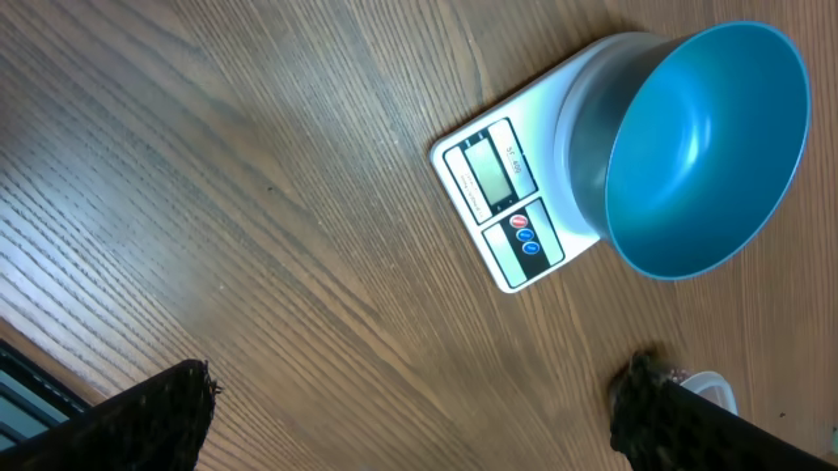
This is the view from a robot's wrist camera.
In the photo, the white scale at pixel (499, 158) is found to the right of the gripper.
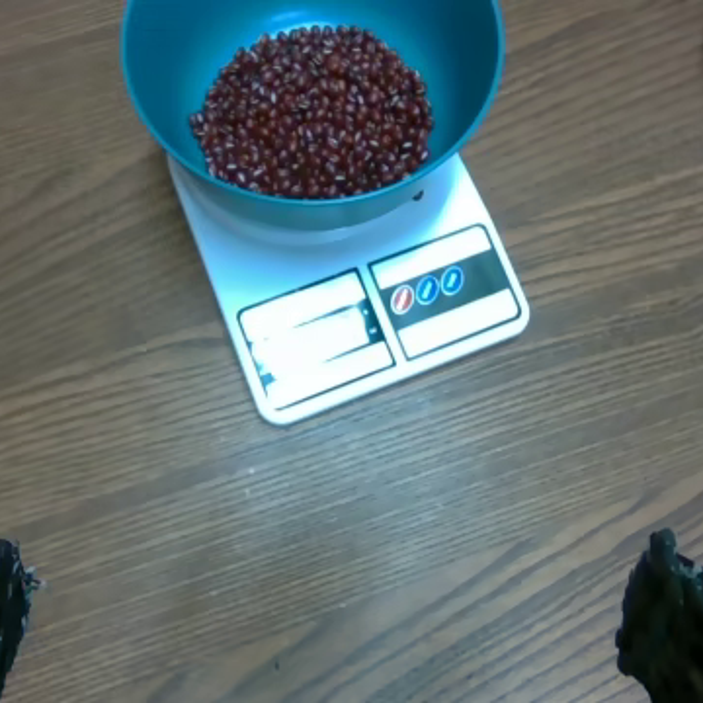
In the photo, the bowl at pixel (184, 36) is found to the left of the gripper.
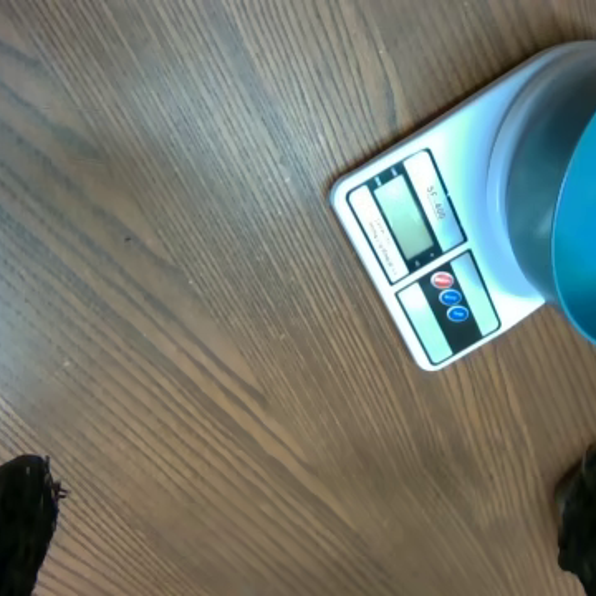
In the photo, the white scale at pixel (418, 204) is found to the right of the gripper.
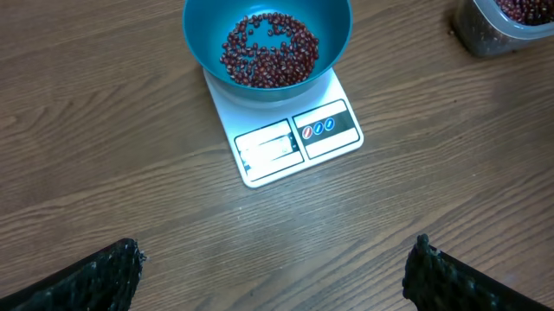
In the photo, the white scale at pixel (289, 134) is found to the right of the gripper.
